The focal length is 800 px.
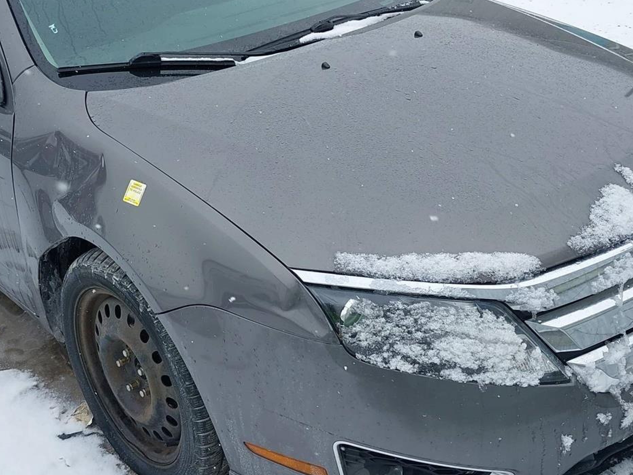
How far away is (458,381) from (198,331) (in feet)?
1.98

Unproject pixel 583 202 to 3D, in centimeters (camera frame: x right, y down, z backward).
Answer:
(61, -8, -193)

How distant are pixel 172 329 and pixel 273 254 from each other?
0.36m

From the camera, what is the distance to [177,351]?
2.00 m

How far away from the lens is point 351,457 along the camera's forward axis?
1.81 metres

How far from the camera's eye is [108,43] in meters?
2.43

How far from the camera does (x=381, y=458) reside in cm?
181

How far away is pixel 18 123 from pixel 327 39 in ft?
3.36

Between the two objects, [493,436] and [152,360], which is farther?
[152,360]

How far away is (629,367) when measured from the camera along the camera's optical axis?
1826mm

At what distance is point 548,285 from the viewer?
5.79 ft

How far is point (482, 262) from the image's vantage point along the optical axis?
69.2 inches

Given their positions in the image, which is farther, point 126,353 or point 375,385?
point 126,353

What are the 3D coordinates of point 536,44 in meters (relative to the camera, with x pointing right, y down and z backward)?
(0.72, -0.64, -2.72)

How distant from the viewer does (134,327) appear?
2191 millimetres

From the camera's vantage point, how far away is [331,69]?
242cm

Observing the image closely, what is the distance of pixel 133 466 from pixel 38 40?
1.34 meters

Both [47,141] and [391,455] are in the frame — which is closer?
[391,455]

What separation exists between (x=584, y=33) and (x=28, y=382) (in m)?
2.39

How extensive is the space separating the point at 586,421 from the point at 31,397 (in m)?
1.90

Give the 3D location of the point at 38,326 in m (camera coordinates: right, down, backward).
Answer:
(-1.15, 0.37, -3.23)
